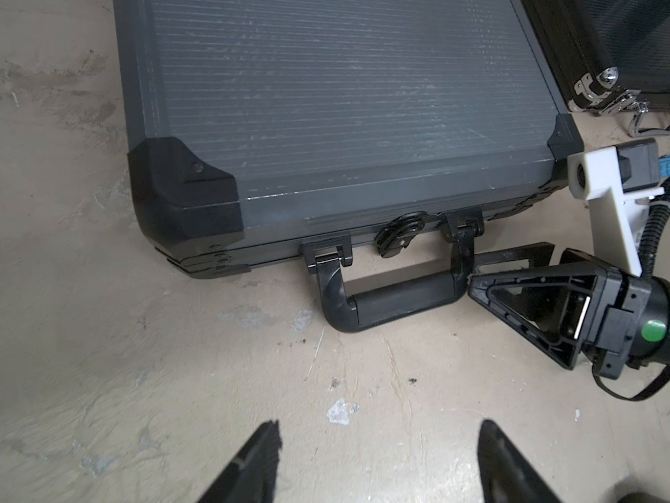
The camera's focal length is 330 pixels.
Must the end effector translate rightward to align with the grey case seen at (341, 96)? No.
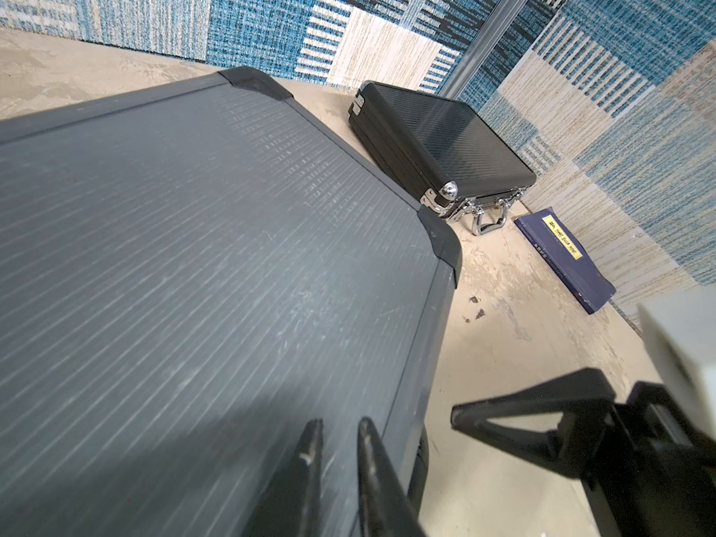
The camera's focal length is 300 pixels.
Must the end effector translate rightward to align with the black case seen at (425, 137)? Yes.
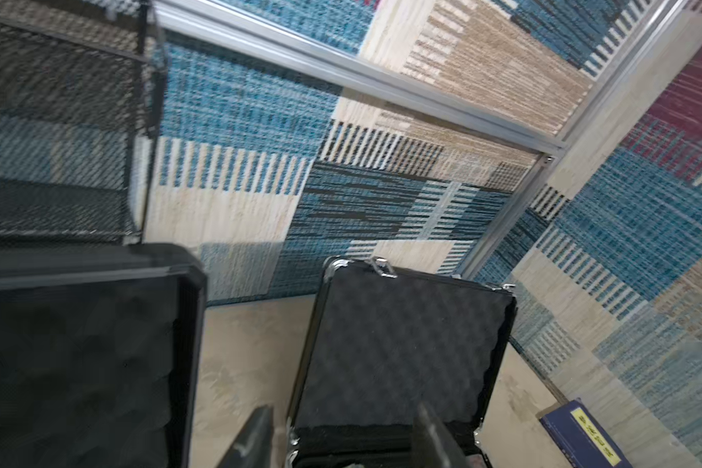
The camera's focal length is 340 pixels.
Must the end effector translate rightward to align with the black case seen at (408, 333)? Yes.
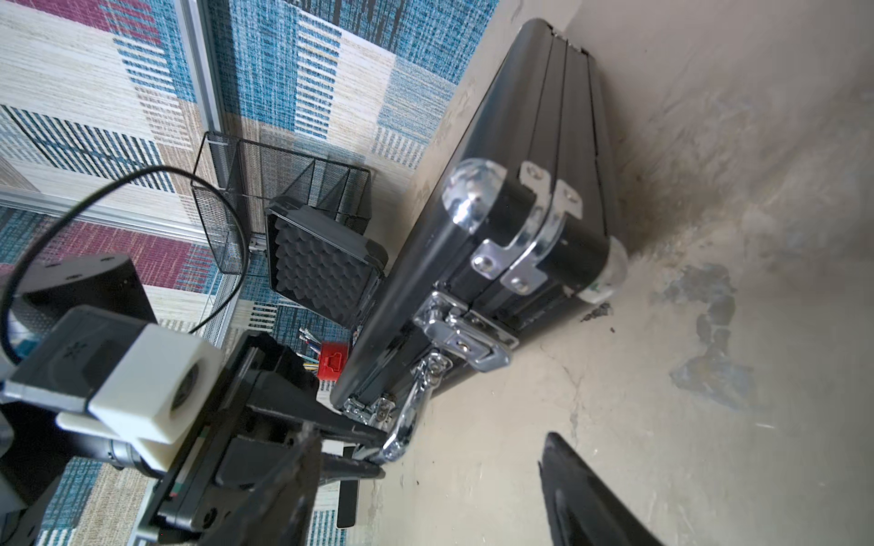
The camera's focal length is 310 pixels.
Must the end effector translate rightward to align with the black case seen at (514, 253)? Yes.
